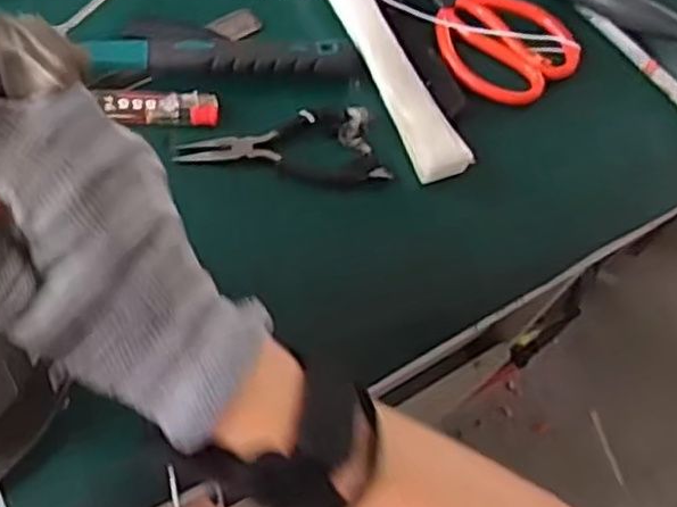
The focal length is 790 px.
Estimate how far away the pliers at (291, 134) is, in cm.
50.0
